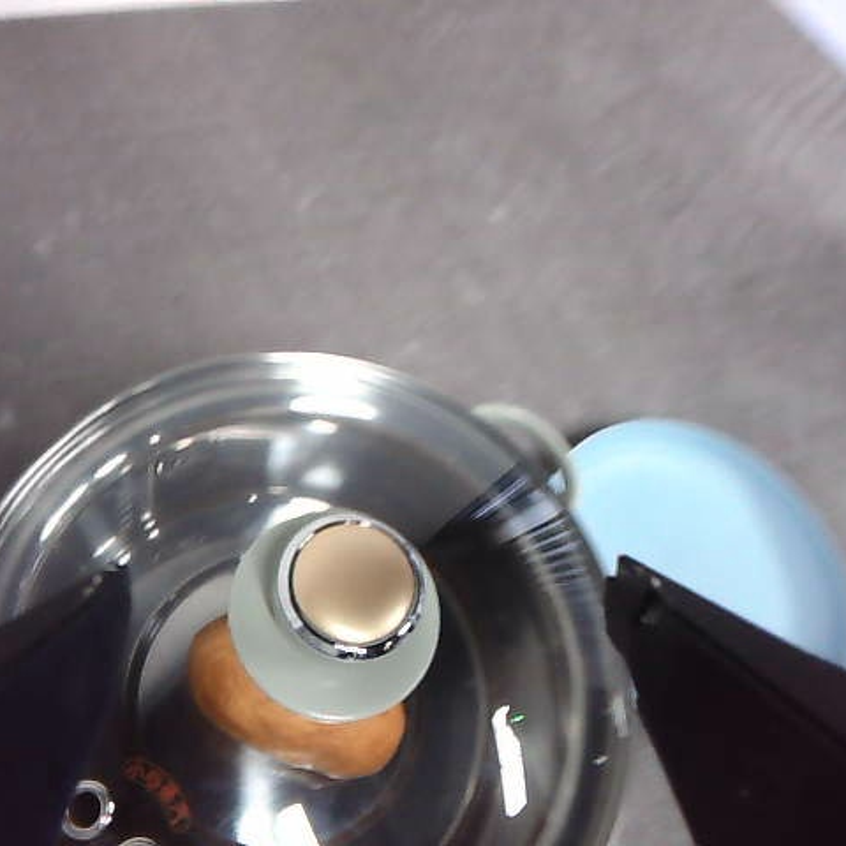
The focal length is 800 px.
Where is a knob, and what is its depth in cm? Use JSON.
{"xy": [355, 591], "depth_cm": 24.7}
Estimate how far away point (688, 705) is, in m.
0.107
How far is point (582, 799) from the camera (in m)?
0.291
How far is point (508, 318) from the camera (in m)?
0.574
